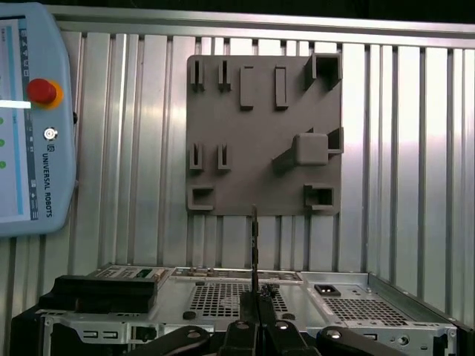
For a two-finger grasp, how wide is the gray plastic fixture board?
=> About 7.8 in, judging by the image.
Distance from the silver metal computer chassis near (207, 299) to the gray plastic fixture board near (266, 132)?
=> Estimated: 8.8 in.
